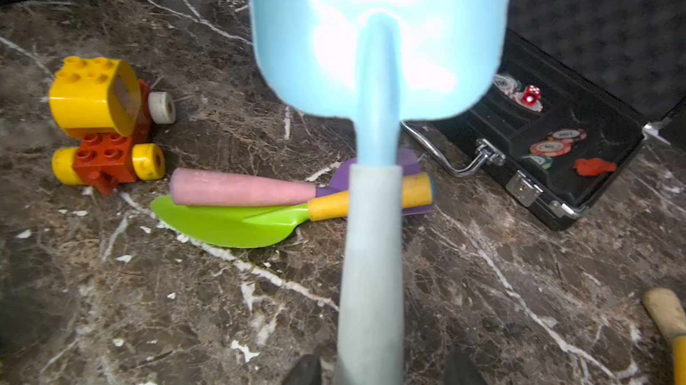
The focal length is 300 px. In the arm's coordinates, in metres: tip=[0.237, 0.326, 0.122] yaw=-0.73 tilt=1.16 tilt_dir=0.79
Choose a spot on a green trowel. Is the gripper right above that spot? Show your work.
Green trowel: at (231, 224)
Where the gripper would land: (381, 364)
Offset right in the image ≈ -0.104 m
Offset up in the image ≈ 0.107 m
Image right, in the arm's axes = (cos(yaw), sin(yaw)) = (cos(-0.73), sin(-0.73)) = (0.745, -0.667)
Image up, in the arm's axes = (-sin(yaw), cos(yaw)) = (0.667, 0.745)
Move = offset right * image right + offset up * image up = -0.104 * (0.745, -0.667) + 0.107 * (0.667, 0.745) = (-0.006, 0.149) m
New position = tip + move = (0.237, 0.326) + (-0.006, 0.149) = (0.231, 0.475) m
Length of the move = sqrt((-0.006)^2 + 0.149^2) = 0.149 m
Lined up (within 0.02 m)? 0.149 >= 0.02, so no
